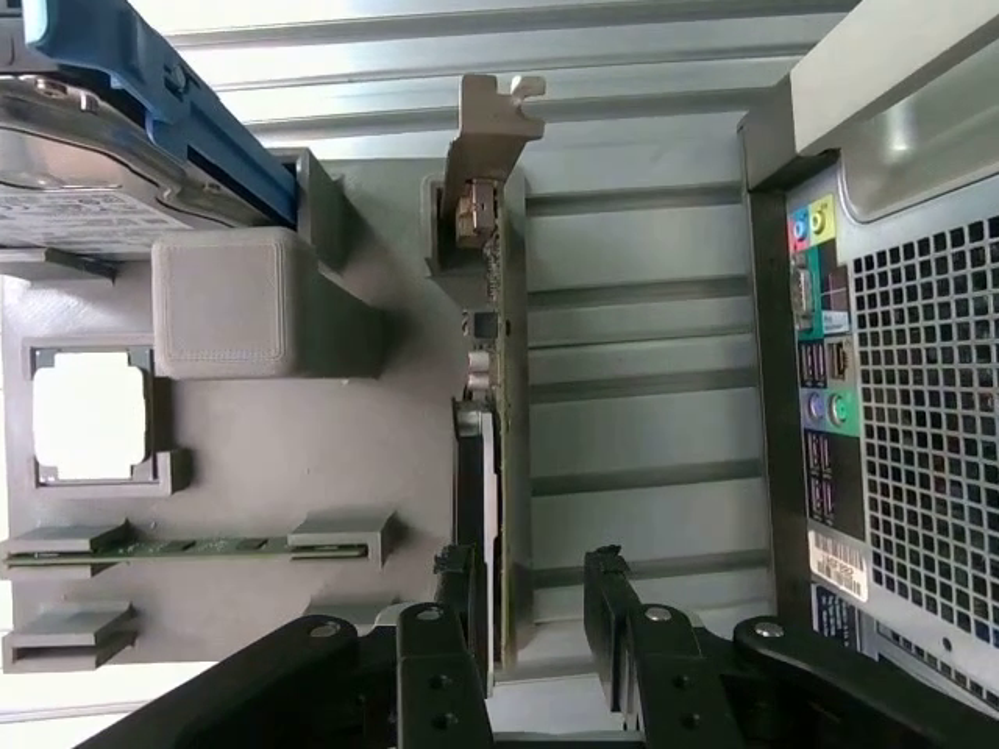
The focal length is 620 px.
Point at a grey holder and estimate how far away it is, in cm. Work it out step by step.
Location: (247, 308)
Endpoints: (267, 228), (269, 376)
Span in pixels = sqrt((269 - 267)**2 + (376 - 228)**2) = 148 px
Actual span ~ 2.8 cm
Distance from the camera = focal length * actual span / span in pixels = 620 * 2.8 / 148 = 11.7 cm
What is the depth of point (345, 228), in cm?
25.6
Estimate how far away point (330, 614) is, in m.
0.252
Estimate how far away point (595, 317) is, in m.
0.263
